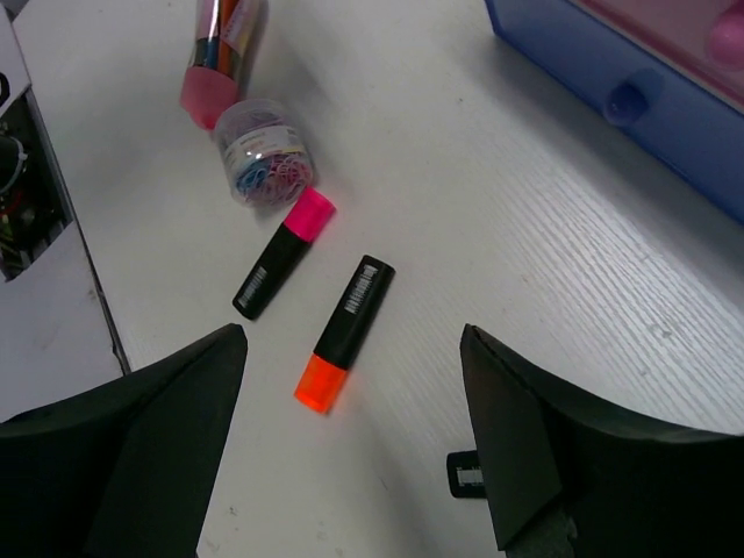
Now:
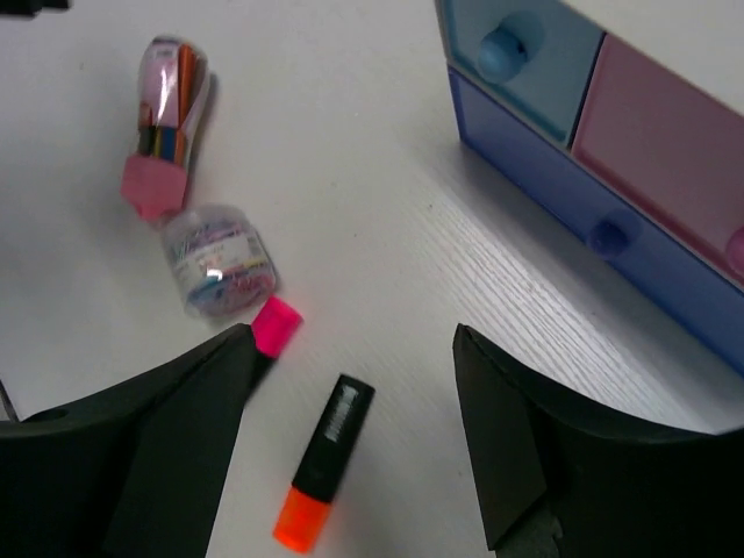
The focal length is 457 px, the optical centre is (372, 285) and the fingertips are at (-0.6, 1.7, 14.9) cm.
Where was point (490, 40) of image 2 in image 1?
out of view
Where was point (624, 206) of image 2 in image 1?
[643, 57]
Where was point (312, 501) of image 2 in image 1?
[331, 367]
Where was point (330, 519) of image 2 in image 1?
[347, 383]
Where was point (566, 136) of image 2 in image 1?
out of view
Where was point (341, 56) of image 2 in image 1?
out of view
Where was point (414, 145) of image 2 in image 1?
[449, 42]
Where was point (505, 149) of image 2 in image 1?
[528, 25]
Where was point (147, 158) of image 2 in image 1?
[201, 67]
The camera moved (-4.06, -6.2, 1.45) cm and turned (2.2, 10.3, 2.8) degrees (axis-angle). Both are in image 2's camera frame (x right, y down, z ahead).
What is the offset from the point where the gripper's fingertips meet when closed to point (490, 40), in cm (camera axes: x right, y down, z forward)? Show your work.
Same point in image 1: out of view, so can't triangulate
Estimated depth ~ 17.0 cm
Right of the camera = (x - centre x) * depth / focal length = (490 - 372) * 17.0 / 457 = 4.4 cm
Down from the camera = (y - centre y) * depth / focal length = (40 - 285) * 17.0 / 457 = -9.1 cm
From the fingertips = (right, down, depth) - fingertips = (4.4, -9.1, 17.0) - (-0.6, 1.7, 14.9) = (5.0, -10.8, 2.1) cm
Between the fingers? no
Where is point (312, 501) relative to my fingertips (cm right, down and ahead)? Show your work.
Same point in image 1: (331, 367)
Lens distortion: small
With the camera's turn undone = (331, 367) rotated by (-2.2, -10.3, -2.8) degrees = (250, 392)
Parallax in y = 392 - 501 = -109 px
Pixels from centre = 392 - 285 = 107 px
Depth = (focal length * move down - pixels from centre * move ahead) / parallax = (457 * (-6.2) - 107 * 1.45) / (-109) = (-2833.4 - 155.15) / (-109) = -2988.55 / (-109) = 27.4 cm
Right of the camera = (x - centre x) * depth / focal length = (312 - 372) * 27.4 / 457 = -3.6 cm
Down from the camera = (y - centre y) * depth / focal length = (501 - 285) * 27.4 / 457 = 13.0 cm
From the fingertips = (right, down, depth) - fingertips = (-3.6, 13.0, 27.4) - (-0.6, 1.7, 14.9) = (-3.0, 11.3, 12.5) cm
Between the fingers? no
